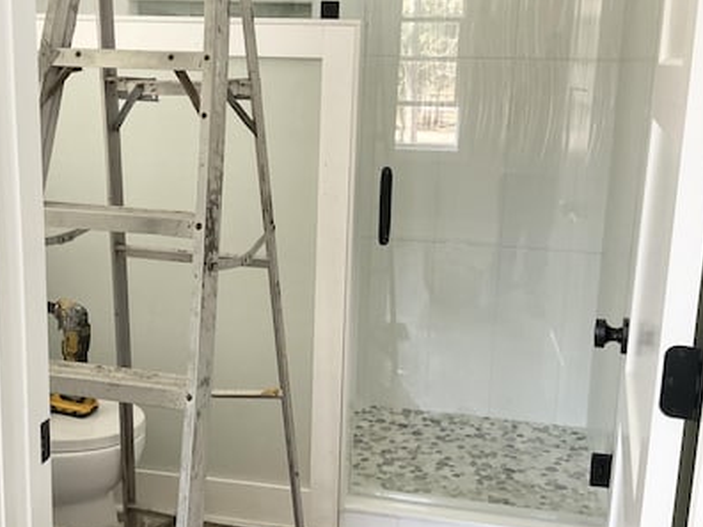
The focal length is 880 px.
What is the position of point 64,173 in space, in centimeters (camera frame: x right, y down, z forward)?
(-85, -27, 258)

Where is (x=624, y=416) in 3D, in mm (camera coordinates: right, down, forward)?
(440, 247, 1451)

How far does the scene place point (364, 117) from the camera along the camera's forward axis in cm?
316

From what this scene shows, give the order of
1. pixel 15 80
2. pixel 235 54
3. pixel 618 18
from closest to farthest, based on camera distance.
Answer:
pixel 15 80
pixel 235 54
pixel 618 18

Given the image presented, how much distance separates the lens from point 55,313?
2.10m

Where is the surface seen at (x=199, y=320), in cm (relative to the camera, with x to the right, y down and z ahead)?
(-26, 10, 152)

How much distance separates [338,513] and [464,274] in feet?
3.50

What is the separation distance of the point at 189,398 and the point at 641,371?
725 millimetres

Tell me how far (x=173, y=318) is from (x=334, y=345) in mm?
510

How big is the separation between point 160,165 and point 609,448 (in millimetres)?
1501

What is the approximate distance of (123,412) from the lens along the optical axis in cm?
218

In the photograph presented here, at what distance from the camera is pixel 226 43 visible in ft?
5.15

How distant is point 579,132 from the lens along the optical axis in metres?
3.09

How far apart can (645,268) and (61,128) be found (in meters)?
1.86

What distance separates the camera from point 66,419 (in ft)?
7.09

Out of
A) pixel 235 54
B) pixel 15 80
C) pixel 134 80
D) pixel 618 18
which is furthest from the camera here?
pixel 618 18

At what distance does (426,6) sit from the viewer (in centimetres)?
307

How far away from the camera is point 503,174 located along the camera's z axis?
318 cm

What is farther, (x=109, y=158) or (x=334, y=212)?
(x=334, y=212)

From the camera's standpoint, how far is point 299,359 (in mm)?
2575

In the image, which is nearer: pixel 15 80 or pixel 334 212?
pixel 15 80

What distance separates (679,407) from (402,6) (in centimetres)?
240

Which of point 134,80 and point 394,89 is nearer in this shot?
point 134,80
